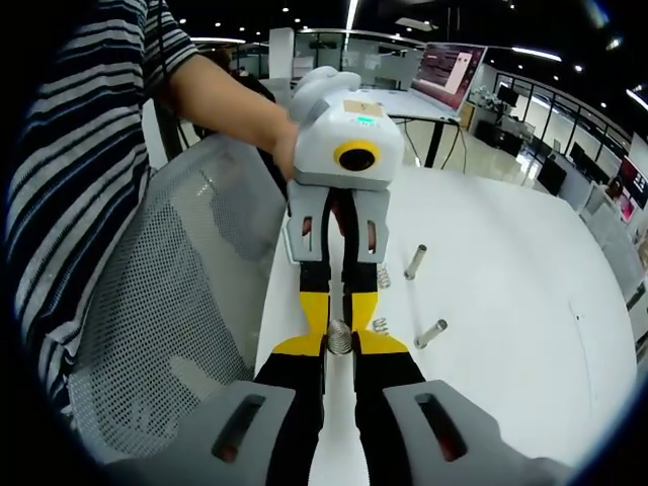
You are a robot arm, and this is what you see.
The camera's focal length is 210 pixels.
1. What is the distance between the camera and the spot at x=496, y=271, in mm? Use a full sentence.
In camera coordinates, the spot at x=496, y=271 has a depth of 285 millimeters.
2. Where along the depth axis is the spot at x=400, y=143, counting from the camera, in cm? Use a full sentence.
Seen from the camera, the spot at x=400, y=143 lies at a depth of 11.6 centimeters.
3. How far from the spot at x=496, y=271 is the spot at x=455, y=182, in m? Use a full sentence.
Measured in 3D, the distance from the spot at x=455, y=182 to the spot at x=496, y=271 is 0.290 meters.
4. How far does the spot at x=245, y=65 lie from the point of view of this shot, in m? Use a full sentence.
In this image, the depth of the spot at x=245, y=65 is roughly 3.783 meters.
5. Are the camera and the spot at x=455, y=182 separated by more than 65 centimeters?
nope
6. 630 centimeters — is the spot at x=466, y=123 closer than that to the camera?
yep
